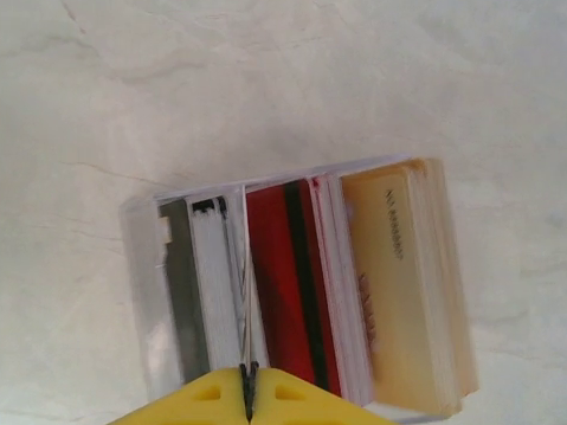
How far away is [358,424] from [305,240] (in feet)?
0.34

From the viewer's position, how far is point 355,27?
0.809 ft

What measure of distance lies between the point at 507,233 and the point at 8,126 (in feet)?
0.85

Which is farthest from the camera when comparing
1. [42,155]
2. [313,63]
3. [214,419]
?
[313,63]

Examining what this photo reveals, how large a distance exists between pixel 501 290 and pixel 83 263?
217 millimetres

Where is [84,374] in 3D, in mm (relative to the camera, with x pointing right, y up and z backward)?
(-94, -77, -212)

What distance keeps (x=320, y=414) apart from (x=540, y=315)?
234 millimetres

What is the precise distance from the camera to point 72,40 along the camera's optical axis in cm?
21.6

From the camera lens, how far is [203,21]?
23.0cm

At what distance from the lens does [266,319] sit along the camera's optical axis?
184mm

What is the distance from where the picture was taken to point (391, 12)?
0.824 feet

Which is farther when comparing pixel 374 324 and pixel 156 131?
pixel 156 131

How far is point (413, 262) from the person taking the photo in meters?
0.16

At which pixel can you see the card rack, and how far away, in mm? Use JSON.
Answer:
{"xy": [147, 306], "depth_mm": 219}

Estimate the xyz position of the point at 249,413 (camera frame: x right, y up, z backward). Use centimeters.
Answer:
(-0.5, -3.1, -7.1)

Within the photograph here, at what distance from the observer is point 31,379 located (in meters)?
0.21

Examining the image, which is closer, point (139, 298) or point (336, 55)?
point (139, 298)

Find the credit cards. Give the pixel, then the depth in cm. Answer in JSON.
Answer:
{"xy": [289, 278], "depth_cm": 17.7}

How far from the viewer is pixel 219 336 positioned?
168mm
